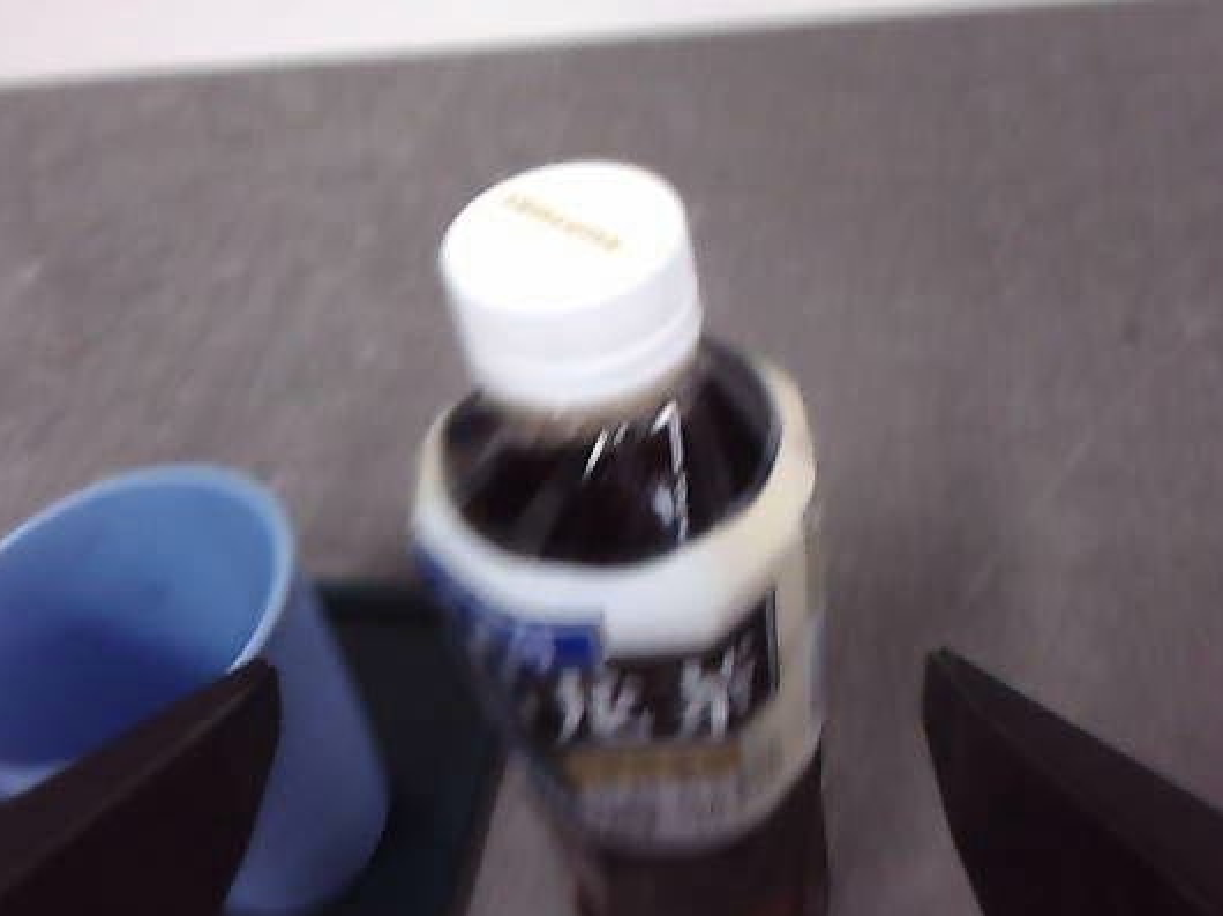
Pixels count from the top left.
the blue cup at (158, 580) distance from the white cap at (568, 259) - 18.7 cm.
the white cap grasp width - 3.0 cm.
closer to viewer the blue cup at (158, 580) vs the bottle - The bottle.
